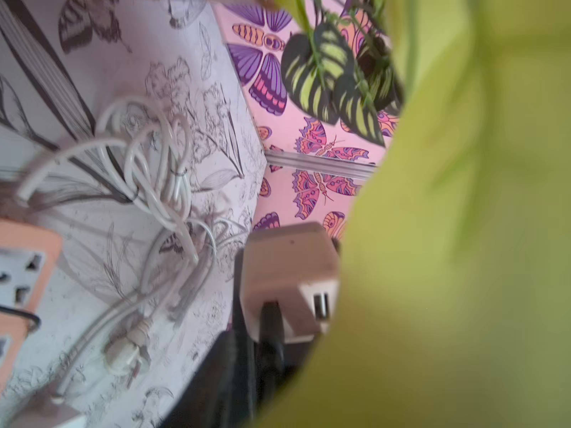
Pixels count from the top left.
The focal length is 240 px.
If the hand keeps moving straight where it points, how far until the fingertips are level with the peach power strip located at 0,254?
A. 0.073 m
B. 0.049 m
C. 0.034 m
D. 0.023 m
B.
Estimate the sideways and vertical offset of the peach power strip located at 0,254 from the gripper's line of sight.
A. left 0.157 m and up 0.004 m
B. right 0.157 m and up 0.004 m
A.
